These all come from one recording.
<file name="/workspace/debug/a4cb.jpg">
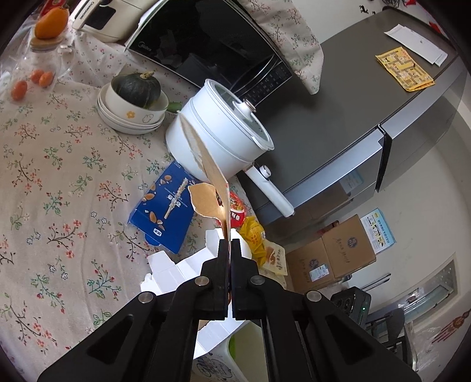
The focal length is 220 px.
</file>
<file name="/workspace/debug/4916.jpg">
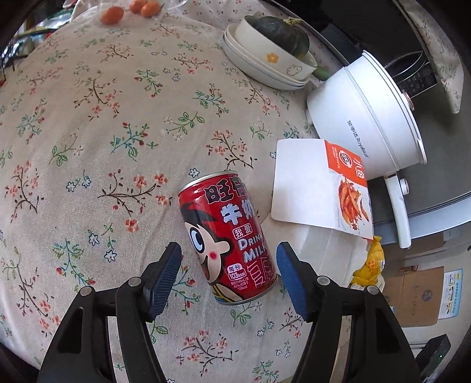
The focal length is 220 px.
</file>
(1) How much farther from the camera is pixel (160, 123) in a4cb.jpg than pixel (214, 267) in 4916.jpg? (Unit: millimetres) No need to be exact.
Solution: 254
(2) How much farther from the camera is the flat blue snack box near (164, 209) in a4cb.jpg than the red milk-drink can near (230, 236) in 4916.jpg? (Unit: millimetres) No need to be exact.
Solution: 174
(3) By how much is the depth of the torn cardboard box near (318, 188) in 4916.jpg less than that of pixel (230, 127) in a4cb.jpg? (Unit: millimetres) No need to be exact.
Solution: 147
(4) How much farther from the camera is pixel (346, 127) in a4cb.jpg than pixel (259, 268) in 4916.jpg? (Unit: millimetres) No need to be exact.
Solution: 394
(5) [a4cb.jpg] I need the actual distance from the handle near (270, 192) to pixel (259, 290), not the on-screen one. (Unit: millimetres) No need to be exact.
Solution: 452
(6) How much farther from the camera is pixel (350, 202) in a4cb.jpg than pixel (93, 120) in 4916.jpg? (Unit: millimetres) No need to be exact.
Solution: 767
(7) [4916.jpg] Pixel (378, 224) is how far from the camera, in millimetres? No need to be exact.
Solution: 430
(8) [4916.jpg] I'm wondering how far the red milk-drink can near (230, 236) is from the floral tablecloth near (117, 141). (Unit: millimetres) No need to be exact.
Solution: 124
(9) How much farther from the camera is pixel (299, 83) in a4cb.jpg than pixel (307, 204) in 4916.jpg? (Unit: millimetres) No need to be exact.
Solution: 459
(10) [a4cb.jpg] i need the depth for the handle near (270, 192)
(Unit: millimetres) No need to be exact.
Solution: 501
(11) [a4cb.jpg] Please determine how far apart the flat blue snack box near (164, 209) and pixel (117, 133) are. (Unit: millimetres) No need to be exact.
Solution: 203
